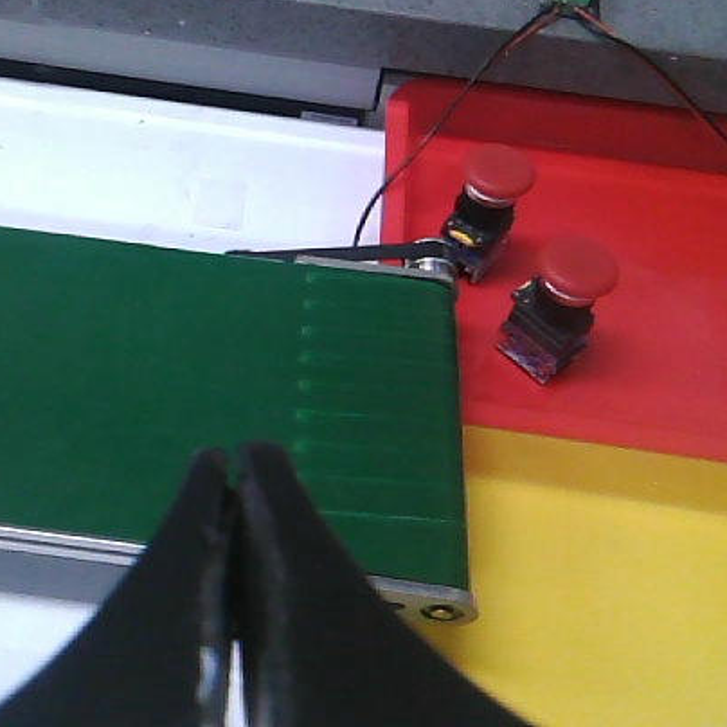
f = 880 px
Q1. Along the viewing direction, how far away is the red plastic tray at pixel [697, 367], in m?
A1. 0.482

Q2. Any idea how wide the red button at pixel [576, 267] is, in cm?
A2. 3.6

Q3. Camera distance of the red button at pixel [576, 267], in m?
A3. 0.423

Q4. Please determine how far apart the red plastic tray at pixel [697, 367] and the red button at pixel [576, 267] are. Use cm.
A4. 11.8

